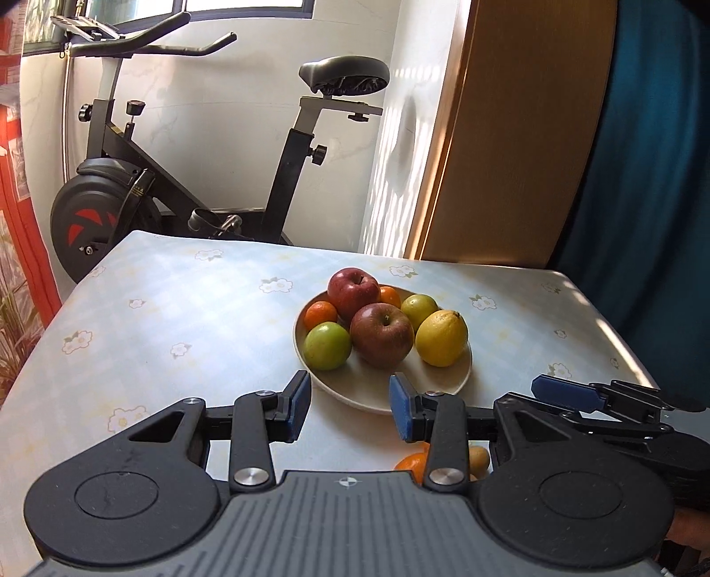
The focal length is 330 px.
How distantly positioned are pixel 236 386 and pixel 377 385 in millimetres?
141

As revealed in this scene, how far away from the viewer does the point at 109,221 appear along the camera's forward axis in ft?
2.509

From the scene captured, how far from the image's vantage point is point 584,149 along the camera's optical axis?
0.472 metres

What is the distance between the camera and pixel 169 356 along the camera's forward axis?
1.039 feet

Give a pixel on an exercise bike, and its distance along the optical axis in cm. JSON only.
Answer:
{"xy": [133, 187], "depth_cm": 71.1}

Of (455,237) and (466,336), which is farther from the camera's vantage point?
(455,237)

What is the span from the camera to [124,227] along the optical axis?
0.763m

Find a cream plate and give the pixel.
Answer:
(435, 386)

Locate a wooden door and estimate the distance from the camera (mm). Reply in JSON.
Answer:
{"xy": [510, 133], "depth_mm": 461}

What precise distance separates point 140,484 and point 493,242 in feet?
2.138

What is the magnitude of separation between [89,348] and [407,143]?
2.352 ft

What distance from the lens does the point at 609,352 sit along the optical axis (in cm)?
42.0

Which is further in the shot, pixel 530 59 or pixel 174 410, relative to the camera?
pixel 530 59

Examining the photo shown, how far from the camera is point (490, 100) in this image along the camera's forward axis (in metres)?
0.426

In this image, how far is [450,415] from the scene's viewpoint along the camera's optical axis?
90mm

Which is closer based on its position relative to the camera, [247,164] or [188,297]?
[188,297]

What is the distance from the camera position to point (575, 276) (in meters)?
0.620

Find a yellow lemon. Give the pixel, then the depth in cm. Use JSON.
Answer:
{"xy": [442, 337], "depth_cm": 32.7}

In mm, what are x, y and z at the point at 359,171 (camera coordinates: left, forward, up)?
(-33, 1084, 446)

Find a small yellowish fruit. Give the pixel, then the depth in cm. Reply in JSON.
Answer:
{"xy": [479, 457], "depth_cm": 24.5}

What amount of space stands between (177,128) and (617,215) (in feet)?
4.161

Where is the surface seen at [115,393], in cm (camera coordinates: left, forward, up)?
(23.5, 26.3, -9.3)
